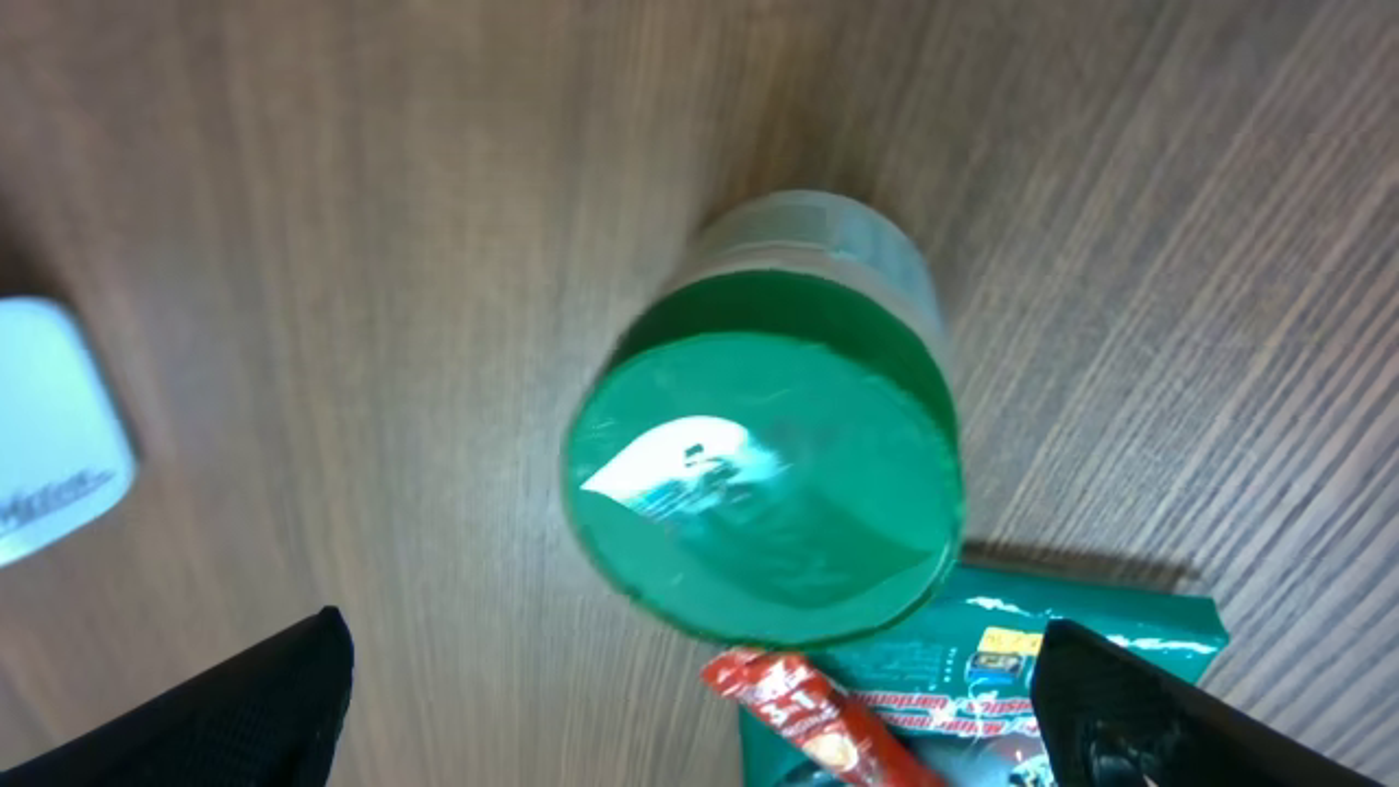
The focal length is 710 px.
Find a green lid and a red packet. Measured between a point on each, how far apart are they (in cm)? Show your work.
Green lid: pixel (766, 477), depth ≈ 10.7 cm
Red packet: pixel (818, 718), depth ≈ 22.4 cm
Gap across the image ≈ 9.5 cm
Depth gap = 22.4 − 10.7 = 11.7 cm
Straight-line distance = √(gap across the image² + depth gap²) = √(9.5² + 11.7²) = 15.1 cm
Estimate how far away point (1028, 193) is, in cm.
15.9
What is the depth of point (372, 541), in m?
0.272
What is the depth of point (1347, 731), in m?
0.210
